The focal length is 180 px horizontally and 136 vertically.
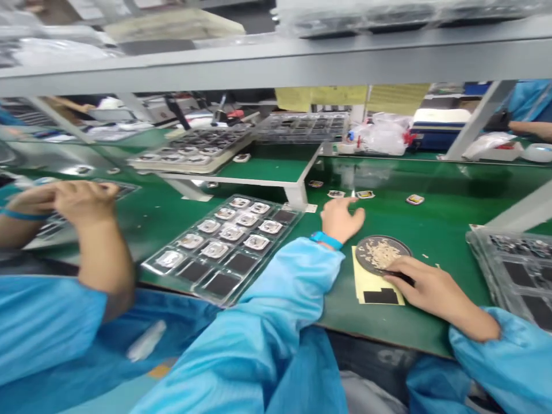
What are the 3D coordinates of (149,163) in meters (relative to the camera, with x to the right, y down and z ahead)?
(-0.305, -0.146, 0.531)

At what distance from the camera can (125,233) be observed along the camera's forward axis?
0.616 metres

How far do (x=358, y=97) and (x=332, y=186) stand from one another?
1.565 feet

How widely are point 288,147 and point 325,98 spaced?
0.243 m

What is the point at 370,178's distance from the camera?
2.657 ft

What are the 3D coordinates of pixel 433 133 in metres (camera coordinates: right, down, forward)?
(0.665, -0.417, 0.627)

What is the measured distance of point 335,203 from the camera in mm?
388

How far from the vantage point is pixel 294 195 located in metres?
0.458

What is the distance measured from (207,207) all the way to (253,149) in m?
0.309

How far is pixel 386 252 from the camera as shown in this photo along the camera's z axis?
0.346 m

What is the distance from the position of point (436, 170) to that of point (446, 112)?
1.039 ft

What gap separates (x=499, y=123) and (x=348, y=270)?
921 mm

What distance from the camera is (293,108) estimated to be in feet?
2.097

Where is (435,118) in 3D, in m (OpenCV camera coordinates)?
(0.617, -0.467, 0.573)

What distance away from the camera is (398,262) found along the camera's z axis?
0.290 metres

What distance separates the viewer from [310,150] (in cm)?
61.9

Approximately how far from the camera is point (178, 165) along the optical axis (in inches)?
19.97
